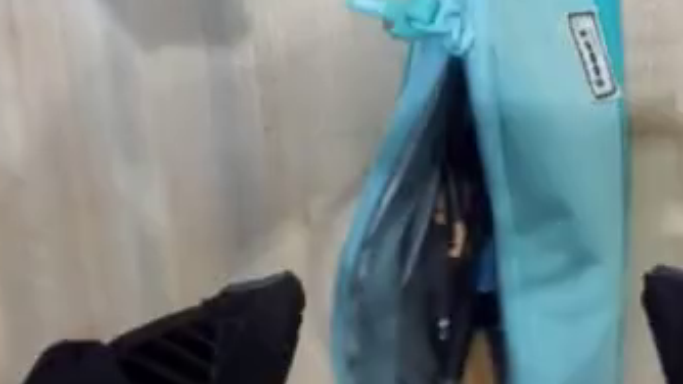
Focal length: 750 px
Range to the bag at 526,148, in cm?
about 23.6 cm
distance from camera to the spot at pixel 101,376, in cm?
about 13.7 cm
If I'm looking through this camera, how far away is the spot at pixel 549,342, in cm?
about 25.1 cm
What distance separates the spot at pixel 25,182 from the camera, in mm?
about 387 mm
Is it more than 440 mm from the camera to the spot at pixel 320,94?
nope
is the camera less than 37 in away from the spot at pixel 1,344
yep
